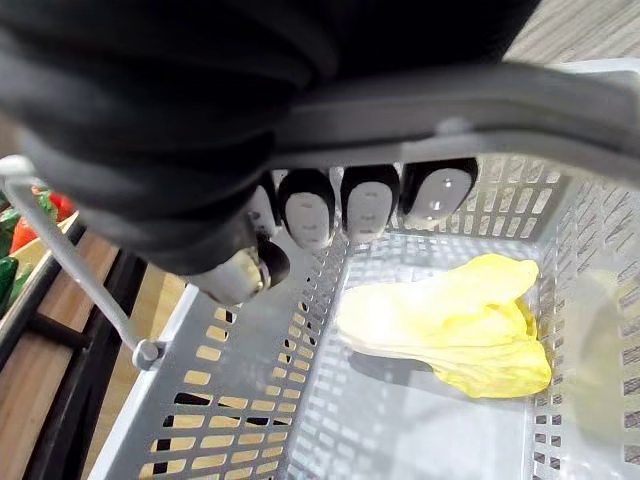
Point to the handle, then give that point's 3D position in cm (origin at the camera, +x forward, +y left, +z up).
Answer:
(480, 106), at (6.0, -3.4, 2.9)

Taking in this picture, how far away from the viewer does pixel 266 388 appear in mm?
252

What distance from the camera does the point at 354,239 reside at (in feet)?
0.346

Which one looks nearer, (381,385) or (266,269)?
(266,269)

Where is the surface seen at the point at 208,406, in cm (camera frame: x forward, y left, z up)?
(19.5, 6.7, -10.0)

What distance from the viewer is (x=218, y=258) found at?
80 mm

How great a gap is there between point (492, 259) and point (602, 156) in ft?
0.704

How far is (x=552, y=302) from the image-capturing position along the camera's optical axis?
0.772ft

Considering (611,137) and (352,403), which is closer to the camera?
(611,137)

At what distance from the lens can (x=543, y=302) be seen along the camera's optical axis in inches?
9.91

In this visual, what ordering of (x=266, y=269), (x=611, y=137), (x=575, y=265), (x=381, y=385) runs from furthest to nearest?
(x=381, y=385), (x=575, y=265), (x=266, y=269), (x=611, y=137)

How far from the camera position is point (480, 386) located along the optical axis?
0.245 metres

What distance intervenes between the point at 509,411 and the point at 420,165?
25.8cm

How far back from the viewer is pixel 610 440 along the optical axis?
0.135 m

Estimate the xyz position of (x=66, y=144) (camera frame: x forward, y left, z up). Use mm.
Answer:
(48, 39, 17)

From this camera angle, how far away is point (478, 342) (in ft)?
0.764

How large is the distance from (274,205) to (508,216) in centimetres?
28.7

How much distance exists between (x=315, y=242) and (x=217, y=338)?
13.4 centimetres
